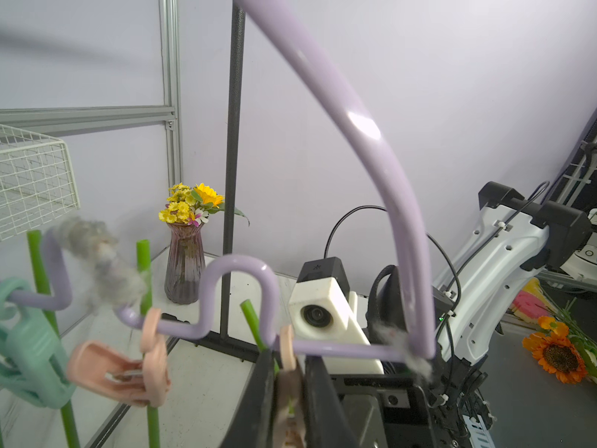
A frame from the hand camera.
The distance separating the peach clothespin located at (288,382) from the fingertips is 0.019 m.
